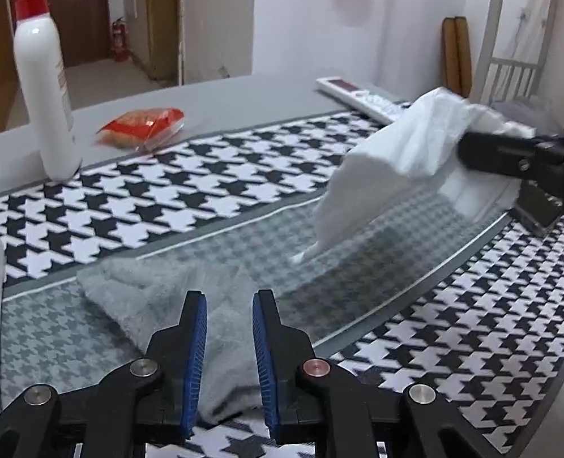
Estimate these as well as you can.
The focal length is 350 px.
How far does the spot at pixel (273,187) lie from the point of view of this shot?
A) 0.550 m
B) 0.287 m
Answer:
B
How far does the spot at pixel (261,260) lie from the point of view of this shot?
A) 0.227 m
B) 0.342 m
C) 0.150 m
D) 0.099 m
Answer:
A
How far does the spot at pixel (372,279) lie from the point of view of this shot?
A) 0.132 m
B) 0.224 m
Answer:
B
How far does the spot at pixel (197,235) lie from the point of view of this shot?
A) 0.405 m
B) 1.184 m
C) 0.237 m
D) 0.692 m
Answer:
C
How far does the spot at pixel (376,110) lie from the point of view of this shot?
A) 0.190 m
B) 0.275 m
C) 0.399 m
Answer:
C
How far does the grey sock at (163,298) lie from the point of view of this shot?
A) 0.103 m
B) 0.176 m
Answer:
B
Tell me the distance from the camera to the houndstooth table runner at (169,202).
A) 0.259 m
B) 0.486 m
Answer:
A
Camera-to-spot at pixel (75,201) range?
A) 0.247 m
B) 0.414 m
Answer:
A
